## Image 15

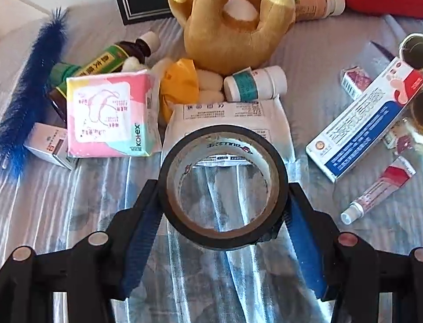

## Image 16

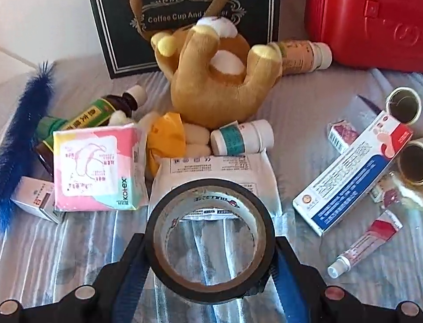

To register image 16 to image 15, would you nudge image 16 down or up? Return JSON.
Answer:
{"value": "up"}
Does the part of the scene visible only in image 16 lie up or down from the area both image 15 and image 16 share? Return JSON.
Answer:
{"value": "up"}
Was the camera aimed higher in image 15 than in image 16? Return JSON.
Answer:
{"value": "no"}
